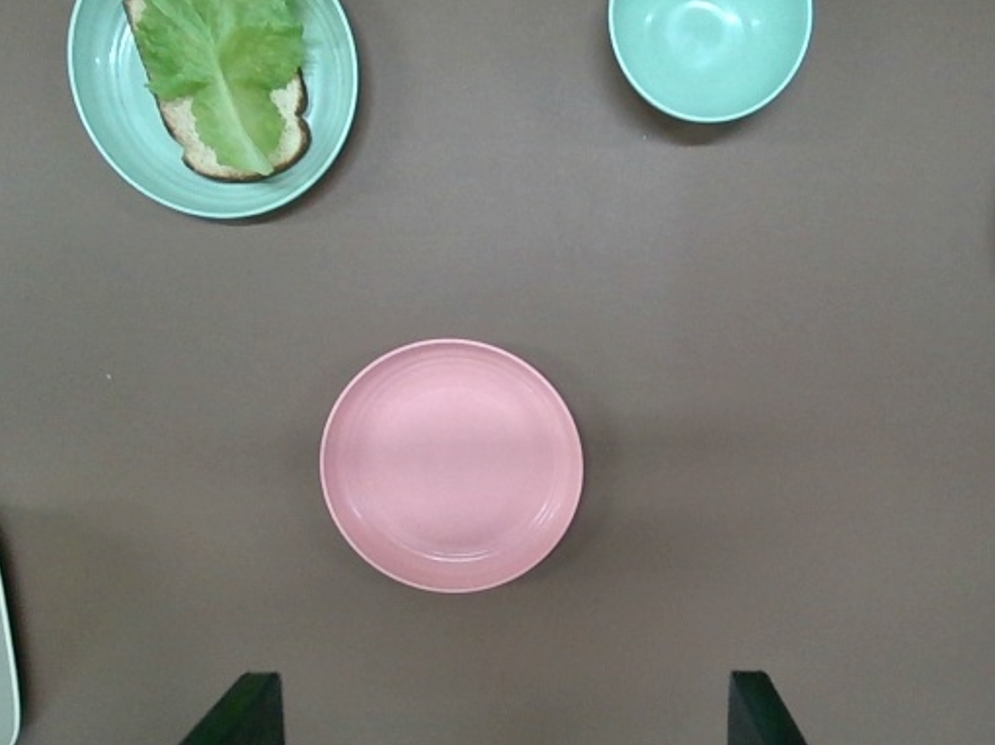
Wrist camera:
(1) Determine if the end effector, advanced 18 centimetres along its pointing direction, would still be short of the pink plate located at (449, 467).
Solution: Yes
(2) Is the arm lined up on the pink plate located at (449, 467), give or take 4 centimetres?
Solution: No
